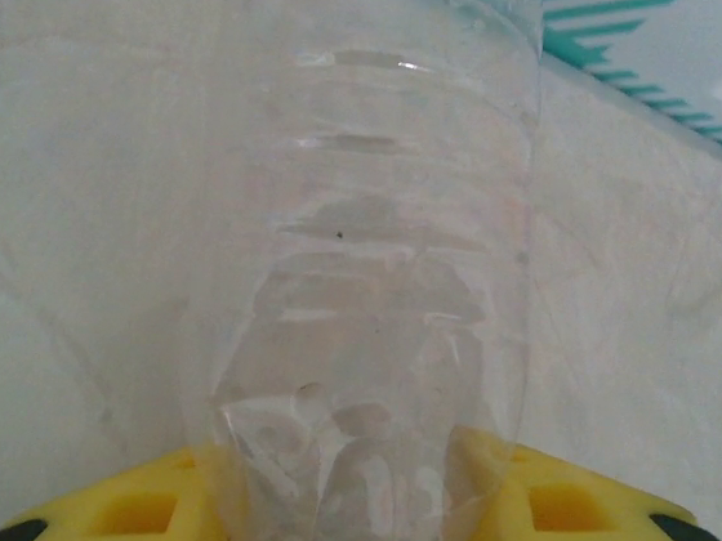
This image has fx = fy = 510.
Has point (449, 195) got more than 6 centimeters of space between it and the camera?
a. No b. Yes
b.
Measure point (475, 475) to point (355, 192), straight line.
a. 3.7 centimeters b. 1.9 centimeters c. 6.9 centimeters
c.
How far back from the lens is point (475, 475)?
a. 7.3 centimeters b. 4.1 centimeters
a.
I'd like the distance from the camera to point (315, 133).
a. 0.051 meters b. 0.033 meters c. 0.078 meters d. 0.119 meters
d.
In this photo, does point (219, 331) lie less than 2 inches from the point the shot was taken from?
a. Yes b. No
b.
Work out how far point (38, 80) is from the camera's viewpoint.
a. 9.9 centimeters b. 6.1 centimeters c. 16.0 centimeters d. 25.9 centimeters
a.
